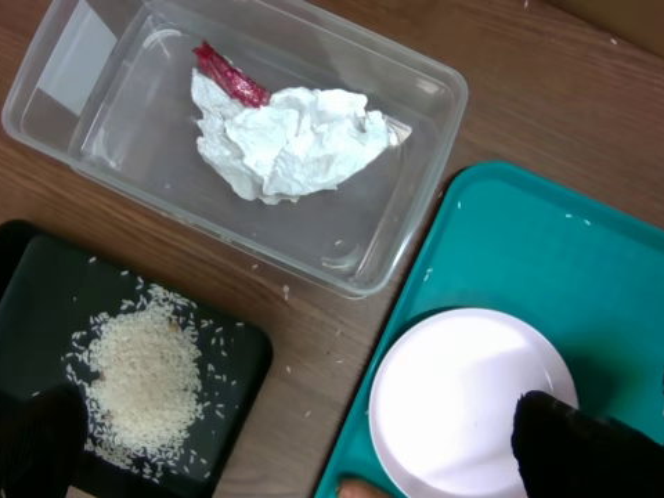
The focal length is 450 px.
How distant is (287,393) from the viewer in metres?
0.418

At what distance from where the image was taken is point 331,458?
0.406 meters

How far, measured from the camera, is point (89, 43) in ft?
1.205

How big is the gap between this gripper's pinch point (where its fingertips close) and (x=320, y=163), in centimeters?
32.4

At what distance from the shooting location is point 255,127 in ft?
1.247

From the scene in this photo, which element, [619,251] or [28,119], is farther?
[619,251]

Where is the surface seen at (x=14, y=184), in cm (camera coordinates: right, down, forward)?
(-30.9, -6.3, 41.5)

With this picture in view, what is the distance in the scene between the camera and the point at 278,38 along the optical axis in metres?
0.404

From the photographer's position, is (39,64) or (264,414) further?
(264,414)

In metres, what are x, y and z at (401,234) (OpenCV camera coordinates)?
(0.051, -0.011, 0.338)

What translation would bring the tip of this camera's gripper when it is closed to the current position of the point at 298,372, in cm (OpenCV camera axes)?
(-2.5, 8.2, 32.5)

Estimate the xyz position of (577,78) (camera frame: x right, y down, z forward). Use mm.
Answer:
(243, -170, 461)

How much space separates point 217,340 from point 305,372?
3.42 inches

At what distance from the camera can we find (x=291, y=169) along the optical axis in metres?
0.386

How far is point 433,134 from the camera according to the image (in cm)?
43.5

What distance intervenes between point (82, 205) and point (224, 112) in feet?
0.558

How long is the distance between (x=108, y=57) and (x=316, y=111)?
198 millimetres

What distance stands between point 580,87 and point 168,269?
0.442 metres

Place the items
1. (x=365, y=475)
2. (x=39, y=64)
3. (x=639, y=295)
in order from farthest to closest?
(x=639, y=295), (x=365, y=475), (x=39, y=64)

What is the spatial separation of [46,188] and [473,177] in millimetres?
413

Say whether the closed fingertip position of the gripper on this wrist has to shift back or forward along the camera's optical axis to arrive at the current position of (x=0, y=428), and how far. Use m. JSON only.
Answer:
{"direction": "back", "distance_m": 0.028}

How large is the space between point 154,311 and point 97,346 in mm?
61

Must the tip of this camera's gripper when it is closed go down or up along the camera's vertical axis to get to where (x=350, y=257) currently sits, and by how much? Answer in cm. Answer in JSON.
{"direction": "up", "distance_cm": 2.5}

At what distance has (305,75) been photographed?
1.413 feet

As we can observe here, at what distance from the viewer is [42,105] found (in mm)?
344

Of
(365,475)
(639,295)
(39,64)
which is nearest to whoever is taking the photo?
(39,64)

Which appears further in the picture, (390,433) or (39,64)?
(390,433)
